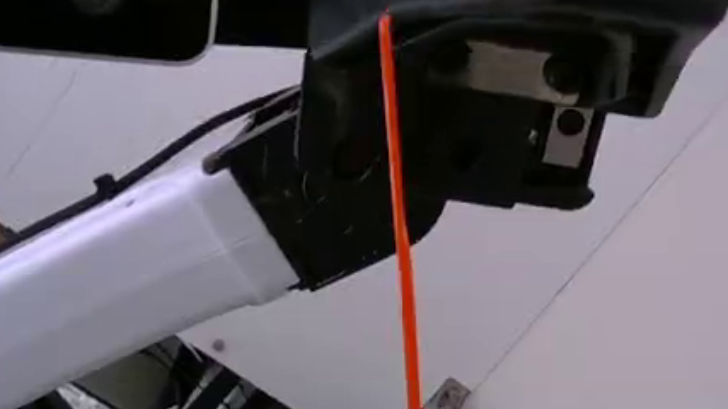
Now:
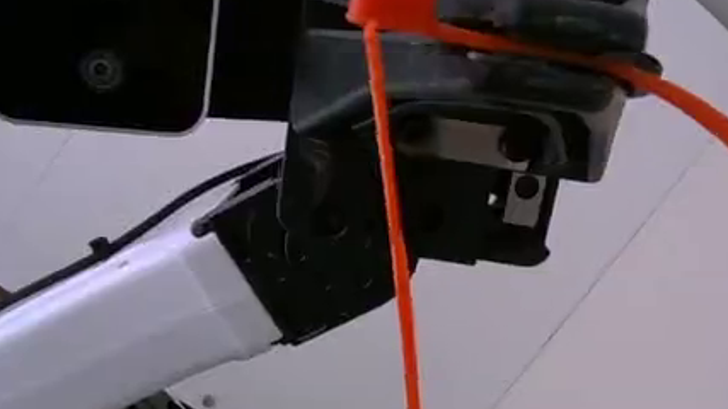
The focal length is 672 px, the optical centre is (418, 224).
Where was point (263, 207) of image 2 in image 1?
[279, 142]
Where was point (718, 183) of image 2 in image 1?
out of view
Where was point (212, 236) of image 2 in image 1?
[225, 172]
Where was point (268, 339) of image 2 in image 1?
[284, 284]
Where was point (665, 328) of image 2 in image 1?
[685, 277]
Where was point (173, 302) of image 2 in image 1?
[186, 241]
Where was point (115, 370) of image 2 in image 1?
[126, 312]
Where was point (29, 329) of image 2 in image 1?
[36, 268]
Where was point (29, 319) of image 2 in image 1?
[35, 257]
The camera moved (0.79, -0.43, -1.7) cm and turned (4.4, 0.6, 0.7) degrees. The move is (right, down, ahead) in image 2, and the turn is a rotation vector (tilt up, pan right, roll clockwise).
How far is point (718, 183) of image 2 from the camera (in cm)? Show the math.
In image 1: out of view, so can't triangulate
Depth ≈ 75.8 cm
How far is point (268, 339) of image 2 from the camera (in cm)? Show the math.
In image 1: (284, 284)
Lens distortion: small
With the camera's turn undone = (284, 284) rotated by (-4.4, -0.6, -0.7) degrees = (276, 338)
Disparity in x = 276 − 268 = 8 px, too small to triangulate
Depth ≈ 24.3 cm
